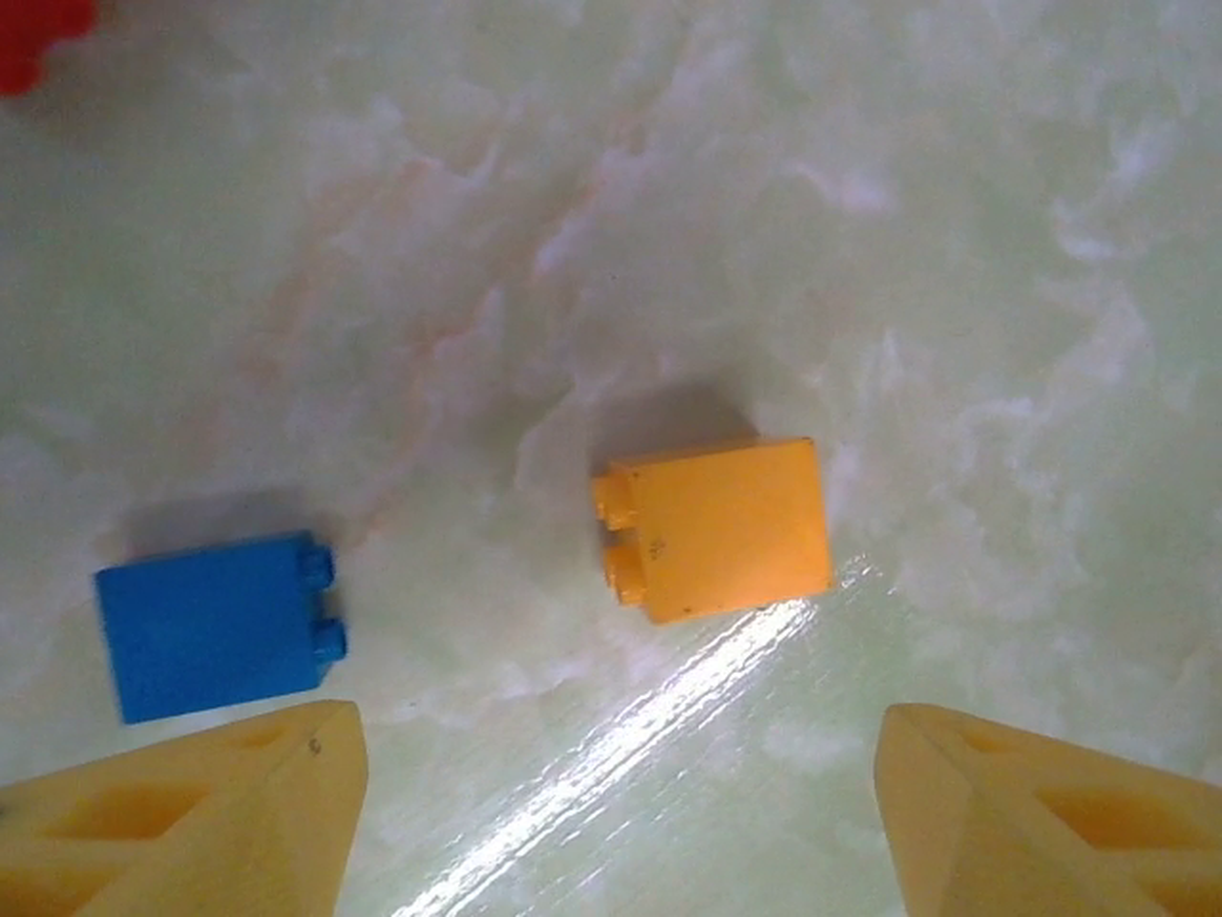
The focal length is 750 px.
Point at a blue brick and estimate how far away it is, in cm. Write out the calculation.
Pixel: (218, 625)
Edges: (210, 547), (239, 703)
Apparent span = √((239 − 210)² + (703 − 547)²) = 159 px
Physical span ≈ 3.2 cm
Depth = focal length × physical span ÷ apparent span = 750 × 3.2 ÷ 159 = 15.1 cm
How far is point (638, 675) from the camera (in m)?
0.18
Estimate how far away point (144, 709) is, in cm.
14.9
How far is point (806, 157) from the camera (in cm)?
17.9
